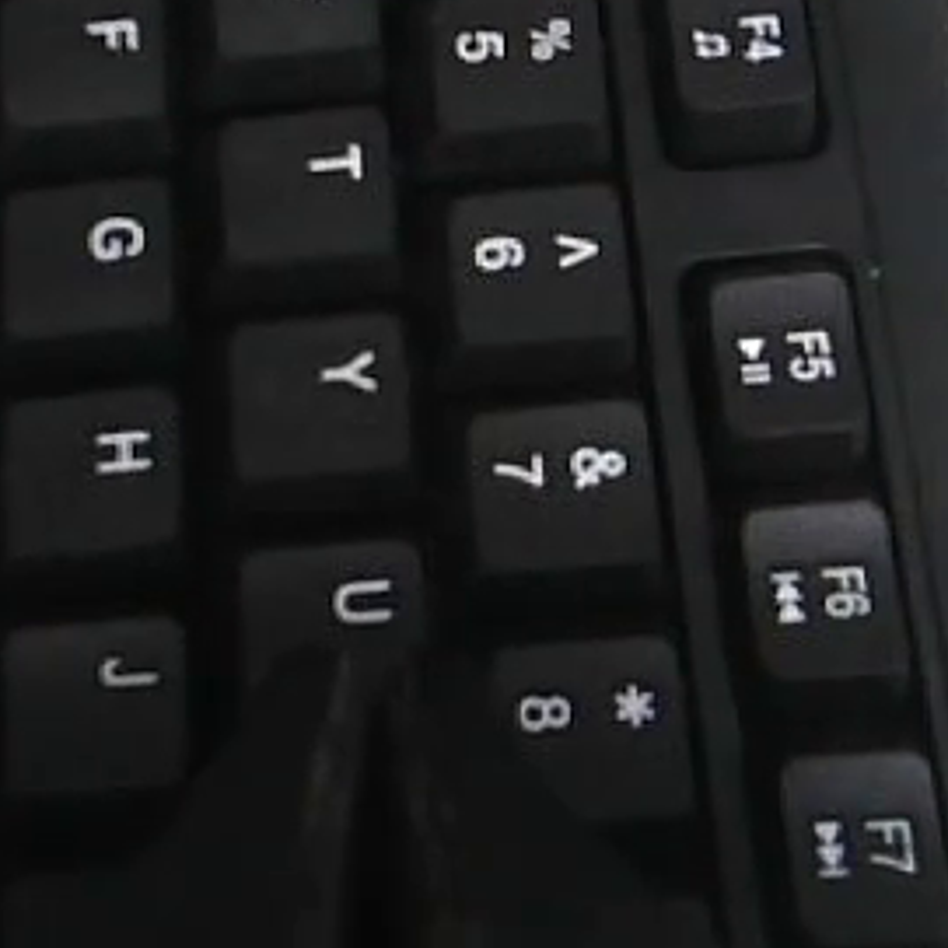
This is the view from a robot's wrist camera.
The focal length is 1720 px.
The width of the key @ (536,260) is 15 mm.
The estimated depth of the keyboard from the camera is 149 mm.
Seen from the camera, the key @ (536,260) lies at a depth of 142 mm.
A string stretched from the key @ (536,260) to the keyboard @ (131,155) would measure 37 mm.
